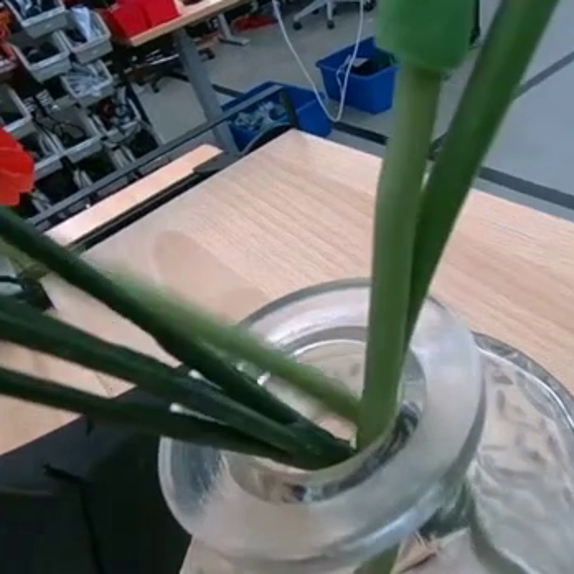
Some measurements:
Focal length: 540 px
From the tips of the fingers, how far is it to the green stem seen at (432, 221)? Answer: Distance is 46 millimeters.
